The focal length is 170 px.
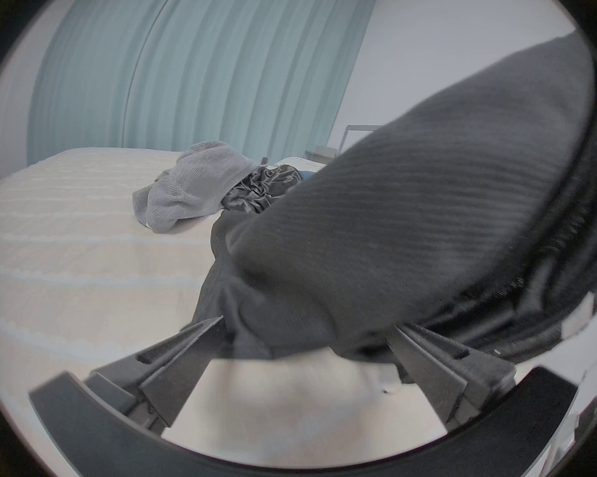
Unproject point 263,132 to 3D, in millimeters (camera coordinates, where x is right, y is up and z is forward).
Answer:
(-282, 844, 1218)

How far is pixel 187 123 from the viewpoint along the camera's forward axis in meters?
0.989

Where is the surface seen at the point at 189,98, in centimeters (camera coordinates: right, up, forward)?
(-80.1, 101.3, 89.0)

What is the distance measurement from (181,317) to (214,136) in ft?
4.604

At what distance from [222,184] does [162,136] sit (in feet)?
4.236

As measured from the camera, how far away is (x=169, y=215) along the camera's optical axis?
19.9 cm

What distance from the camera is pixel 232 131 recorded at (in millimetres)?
1134

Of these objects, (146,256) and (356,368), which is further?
(146,256)

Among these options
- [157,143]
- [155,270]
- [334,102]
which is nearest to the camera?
[155,270]

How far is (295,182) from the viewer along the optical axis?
0.364 meters

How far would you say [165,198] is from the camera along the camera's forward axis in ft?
0.649

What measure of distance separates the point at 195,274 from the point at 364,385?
19.5 centimetres

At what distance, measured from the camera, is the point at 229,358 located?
108 millimetres

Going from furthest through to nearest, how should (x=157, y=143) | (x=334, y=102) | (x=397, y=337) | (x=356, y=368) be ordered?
(x=334, y=102), (x=157, y=143), (x=356, y=368), (x=397, y=337)

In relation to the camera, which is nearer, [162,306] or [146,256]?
[162,306]

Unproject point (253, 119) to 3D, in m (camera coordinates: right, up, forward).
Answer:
(-0.357, 0.920, 1.138)

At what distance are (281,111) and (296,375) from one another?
5.171 feet

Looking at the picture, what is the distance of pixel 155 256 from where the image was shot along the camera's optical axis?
16.7 centimetres

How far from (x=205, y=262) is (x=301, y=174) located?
0.956 ft

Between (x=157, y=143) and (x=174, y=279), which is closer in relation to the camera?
(x=174, y=279)

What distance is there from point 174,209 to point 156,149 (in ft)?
4.501

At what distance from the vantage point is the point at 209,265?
7.39 inches

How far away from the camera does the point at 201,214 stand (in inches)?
10.32
